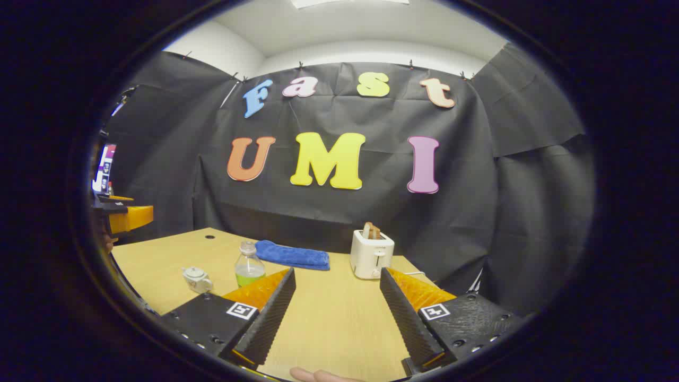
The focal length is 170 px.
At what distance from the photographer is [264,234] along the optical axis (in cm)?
83.6

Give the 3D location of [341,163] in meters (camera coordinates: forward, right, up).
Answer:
(0.788, 0.002, 0.167)

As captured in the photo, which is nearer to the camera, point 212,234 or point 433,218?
point 433,218

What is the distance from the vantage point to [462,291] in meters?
0.544

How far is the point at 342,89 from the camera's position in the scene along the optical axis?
2.765 ft

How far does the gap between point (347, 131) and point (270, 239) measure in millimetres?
756

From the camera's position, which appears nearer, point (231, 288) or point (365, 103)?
point (231, 288)

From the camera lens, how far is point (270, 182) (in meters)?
0.850

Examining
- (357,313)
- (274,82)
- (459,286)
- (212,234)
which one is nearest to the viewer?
(357,313)

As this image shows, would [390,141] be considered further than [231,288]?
Yes

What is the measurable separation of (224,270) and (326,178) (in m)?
0.628

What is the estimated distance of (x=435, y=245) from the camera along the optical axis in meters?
0.644

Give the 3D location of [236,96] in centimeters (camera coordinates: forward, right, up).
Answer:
(99.7, -88.5, 95.2)

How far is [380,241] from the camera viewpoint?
530 mm

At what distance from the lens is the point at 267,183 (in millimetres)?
852

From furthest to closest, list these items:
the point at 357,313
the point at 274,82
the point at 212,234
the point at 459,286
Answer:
the point at 274,82
the point at 212,234
the point at 459,286
the point at 357,313

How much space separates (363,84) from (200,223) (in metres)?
1.557

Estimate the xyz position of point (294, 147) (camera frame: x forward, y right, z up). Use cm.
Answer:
(85.1, -24.7, 28.9)

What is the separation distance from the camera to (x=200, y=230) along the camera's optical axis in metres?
0.760

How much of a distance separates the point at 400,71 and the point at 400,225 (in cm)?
109.2

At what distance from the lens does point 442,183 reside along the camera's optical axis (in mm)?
656

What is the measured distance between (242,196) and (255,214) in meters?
0.151

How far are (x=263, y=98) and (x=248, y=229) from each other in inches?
40.13
